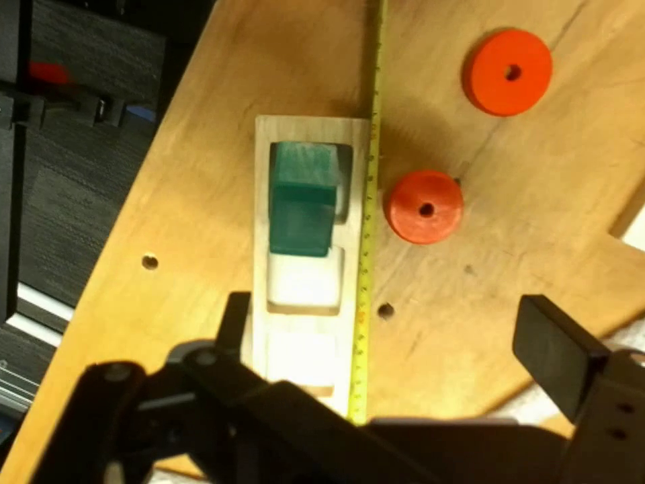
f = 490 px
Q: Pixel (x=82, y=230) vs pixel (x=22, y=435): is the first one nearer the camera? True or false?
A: false
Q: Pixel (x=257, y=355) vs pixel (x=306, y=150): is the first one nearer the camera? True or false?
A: false
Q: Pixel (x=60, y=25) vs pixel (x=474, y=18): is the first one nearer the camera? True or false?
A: false
